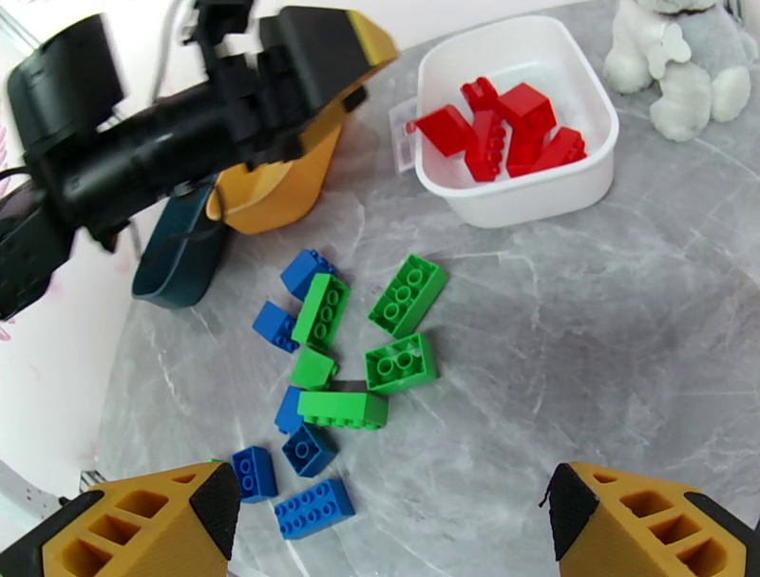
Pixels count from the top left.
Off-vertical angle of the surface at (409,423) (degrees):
90
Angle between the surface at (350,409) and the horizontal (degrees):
1
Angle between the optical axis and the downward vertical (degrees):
42
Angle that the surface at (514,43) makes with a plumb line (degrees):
10
